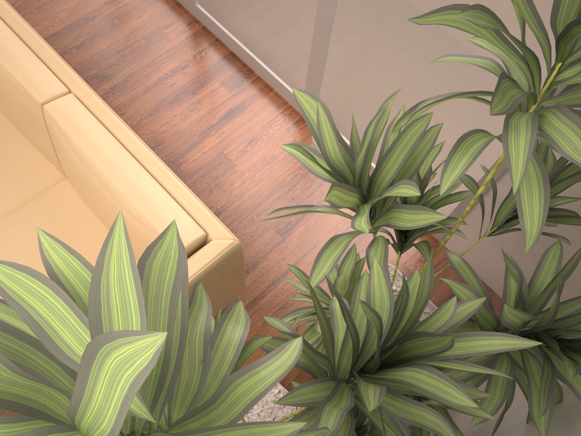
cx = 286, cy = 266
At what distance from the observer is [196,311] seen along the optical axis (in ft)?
3.09

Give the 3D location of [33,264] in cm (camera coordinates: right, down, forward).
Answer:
(-105, -1, 208)

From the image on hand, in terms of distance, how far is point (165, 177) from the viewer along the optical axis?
6.03 ft

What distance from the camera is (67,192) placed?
2.23m

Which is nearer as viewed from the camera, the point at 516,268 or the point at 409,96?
the point at 516,268

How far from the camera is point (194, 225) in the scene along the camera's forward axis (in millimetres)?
1762

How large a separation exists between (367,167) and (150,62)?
2.19m

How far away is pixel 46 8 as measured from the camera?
3056 millimetres

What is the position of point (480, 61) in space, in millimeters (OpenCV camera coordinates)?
(449, -477, 1162)

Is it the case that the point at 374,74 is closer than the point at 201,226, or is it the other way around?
the point at 201,226

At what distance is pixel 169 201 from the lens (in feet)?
5.86

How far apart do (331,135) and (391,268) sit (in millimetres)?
1253

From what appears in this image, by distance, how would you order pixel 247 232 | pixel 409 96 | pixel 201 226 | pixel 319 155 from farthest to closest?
1. pixel 247 232
2. pixel 409 96
3. pixel 201 226
4. pixel 319 155

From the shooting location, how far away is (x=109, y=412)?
46 cm

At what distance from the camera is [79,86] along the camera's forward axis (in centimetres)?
194

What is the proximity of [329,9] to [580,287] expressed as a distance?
5.25 ft

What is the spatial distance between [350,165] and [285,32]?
150 centimetres

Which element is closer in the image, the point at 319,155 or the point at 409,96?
the point at 319,155

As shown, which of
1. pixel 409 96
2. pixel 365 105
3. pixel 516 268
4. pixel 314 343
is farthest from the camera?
pixel 365 105

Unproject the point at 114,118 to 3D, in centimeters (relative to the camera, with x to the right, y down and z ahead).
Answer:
(-66, -56, 191)

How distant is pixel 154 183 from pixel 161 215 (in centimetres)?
14

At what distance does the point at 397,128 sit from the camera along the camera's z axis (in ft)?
4.30

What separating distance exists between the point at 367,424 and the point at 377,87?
1.47m
